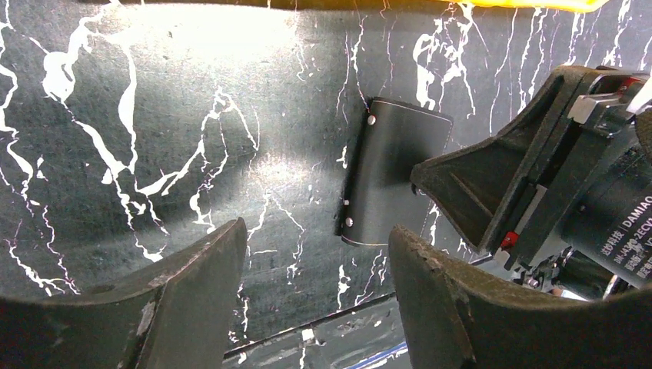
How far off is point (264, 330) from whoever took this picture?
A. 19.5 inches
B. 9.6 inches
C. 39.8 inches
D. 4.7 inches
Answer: B. 9.6 inches
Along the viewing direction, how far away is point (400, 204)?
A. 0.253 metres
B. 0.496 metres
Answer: A. 0.253 metres
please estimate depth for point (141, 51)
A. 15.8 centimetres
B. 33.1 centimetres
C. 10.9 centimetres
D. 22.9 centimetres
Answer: A. 15.8 centimetres
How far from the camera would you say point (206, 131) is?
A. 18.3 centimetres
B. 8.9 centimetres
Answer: A. 18.3 centimetres
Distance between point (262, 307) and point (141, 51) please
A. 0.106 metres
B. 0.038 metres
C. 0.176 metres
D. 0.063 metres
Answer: C. 0.176 metres
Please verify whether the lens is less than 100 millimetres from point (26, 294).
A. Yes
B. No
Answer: B. No
